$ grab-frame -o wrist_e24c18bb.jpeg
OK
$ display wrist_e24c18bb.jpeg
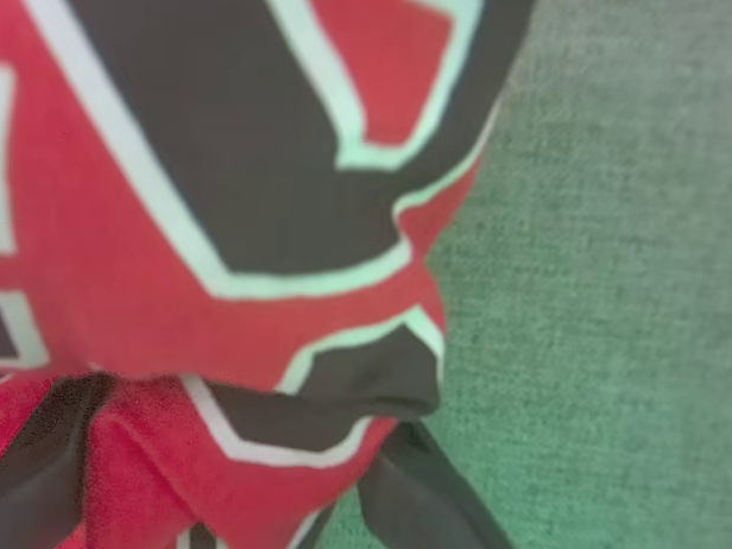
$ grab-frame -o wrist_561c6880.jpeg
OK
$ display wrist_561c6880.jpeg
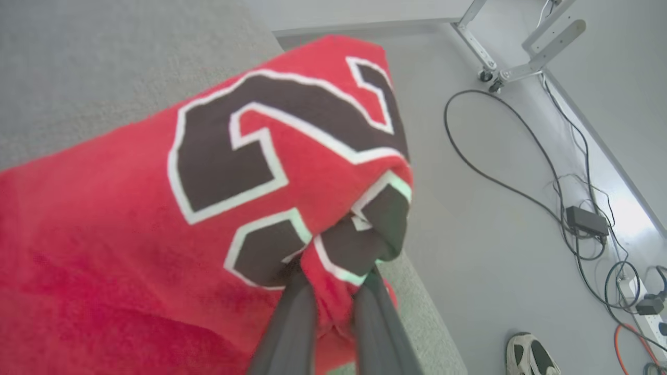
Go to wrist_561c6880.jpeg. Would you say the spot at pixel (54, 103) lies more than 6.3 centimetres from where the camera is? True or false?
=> true
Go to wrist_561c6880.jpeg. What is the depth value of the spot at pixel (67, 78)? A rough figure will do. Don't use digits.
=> sixteen centimetres
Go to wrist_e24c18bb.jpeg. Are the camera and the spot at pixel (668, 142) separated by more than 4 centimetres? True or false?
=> true
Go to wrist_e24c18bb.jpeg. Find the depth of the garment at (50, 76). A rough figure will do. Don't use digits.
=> four centimetres
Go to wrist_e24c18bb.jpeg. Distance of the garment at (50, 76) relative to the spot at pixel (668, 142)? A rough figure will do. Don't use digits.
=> eight centimetres
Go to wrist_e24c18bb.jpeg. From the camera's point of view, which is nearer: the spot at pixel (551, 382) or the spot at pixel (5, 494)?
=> the spot at pixel (5, 494)
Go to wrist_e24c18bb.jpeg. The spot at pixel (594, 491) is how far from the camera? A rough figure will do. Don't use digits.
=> ten centimetres
